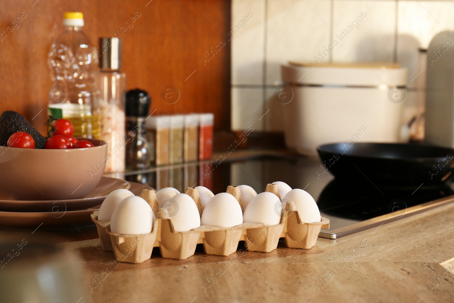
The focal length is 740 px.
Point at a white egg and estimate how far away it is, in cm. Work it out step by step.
Pixel: (132, 216)
Edge pixels: (110, 223), (152, 211)
Size in pixels = sqrt((152 - 110)**2 + (223 - 211)**2) = 44 px
Actual size ~ 4.5 cm
Depth = focal length * actual size / size in pixels = 740 * 4.5 / 44 = 75.7 cm
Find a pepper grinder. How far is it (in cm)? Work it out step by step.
Pixel: (137, 129)
Edge pixels: (136, 88), (137, 168)
Size in pixels = sqrt((137 - 136)**2 + (168 - 88)**2) = 80 px
Actual size ~ 13.3 cm
Depth = focal length * actual size / size in pixels = 740 * 13.3 / 80 = 123.0 cm
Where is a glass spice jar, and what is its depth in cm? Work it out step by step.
Pixel: (111, 102)
Edge pixels: (109, 37), (115, 171)
Size in pixels = sqrt((115 - 109)**2 + (171 - 37)**2) = 134 px
Actual size ~ 21.5 cm
Depth = focal length * actual size / size in pixels = 740 * 21.5 / 134 = 118.7 cm
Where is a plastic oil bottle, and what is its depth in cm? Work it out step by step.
Pixel: (73, 77)
Edge pixels: (68, 12), (79, 136)
Size in pixels = sqrt((79 - 68)**2 + (136 - 12)**2) = 124 px
Actual size ~ 19.8 cm
Depth = focal length * actual size / size in pixels = 740 * 19.8 / 124 = 118.2 cm
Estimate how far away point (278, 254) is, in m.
0.81
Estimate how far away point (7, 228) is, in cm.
86.4
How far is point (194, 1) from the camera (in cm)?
140.7
